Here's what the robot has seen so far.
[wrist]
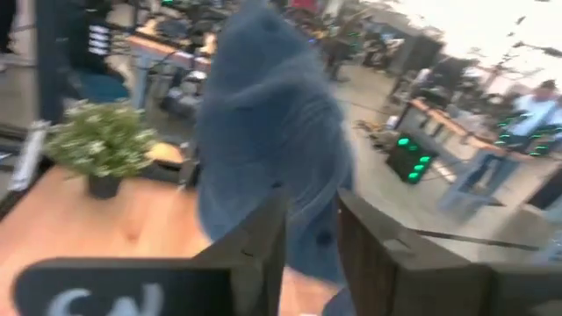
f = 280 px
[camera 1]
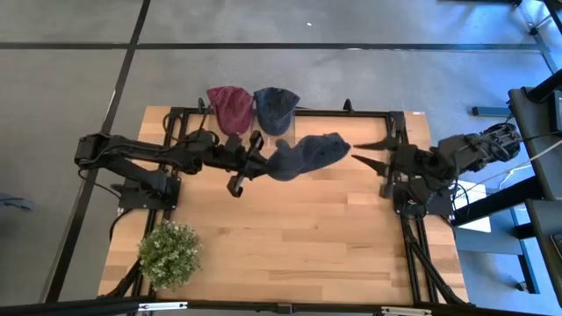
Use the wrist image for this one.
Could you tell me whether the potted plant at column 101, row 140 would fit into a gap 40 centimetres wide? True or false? true
